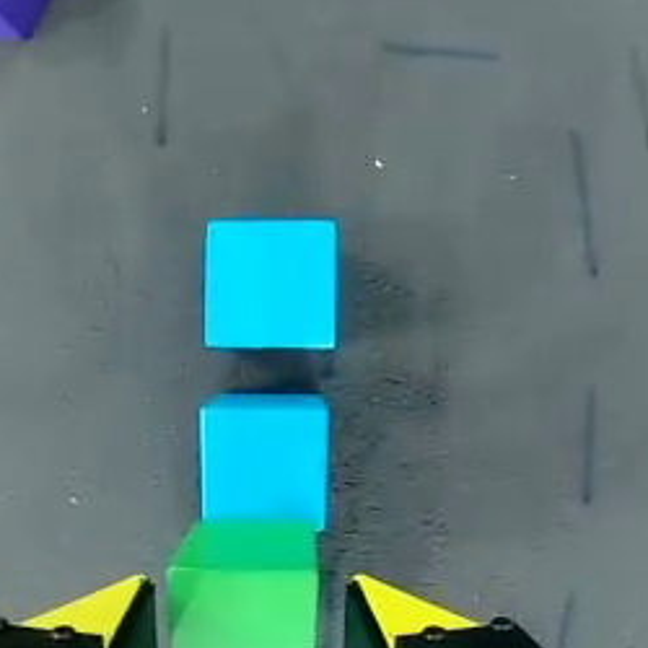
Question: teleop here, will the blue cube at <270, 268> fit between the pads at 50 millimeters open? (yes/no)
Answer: yes

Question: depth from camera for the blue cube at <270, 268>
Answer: about 123 millimeters

